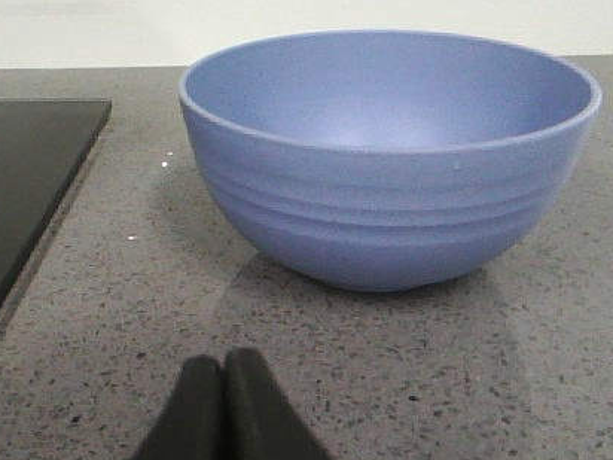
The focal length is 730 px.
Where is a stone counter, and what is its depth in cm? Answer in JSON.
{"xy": [459, 387], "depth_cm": 22.6}
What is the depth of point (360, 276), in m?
0.245
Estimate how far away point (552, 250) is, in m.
0.299
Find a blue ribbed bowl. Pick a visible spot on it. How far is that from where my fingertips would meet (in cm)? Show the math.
Where the fingertips would meet: pixel (230, 407), depth ~ 11.7 cm
Blue ribbed bowl: pixel (393, 152), depth ~ 20.5 cm
Ahead = object depth - fingertip depth = 20.5 - 11.7 = 8.8 cm
Right of the fingertips ~ 4.7 cm
Down from the fingertips ~ -4.8 cm
Distance = sqrt(ahead**2 + right**2 + down**2) = sqrt(8.8**2 + 4.7**2 + (-4.8)**2) = 11.1 cm
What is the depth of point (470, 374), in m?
0.231
